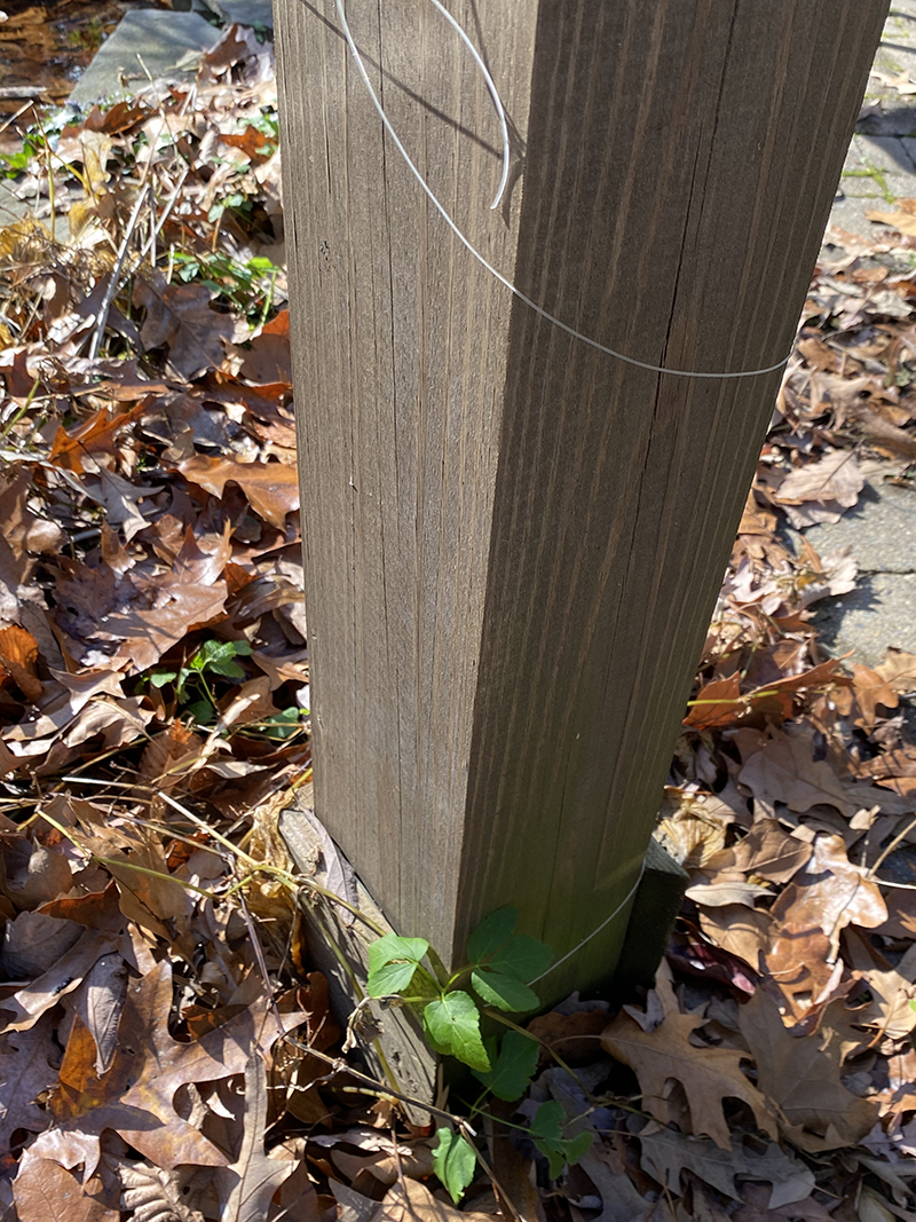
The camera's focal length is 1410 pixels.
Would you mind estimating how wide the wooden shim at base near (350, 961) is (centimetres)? 3.7 centimetres
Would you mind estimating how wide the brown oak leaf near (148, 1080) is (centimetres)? 8.6 centimetres
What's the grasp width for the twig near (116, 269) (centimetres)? 0.5 centimetres
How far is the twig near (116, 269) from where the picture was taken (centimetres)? 98.3 centimetres
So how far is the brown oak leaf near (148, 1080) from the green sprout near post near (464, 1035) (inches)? 6.4 inches
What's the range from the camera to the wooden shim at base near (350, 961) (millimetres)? 654 millimetres
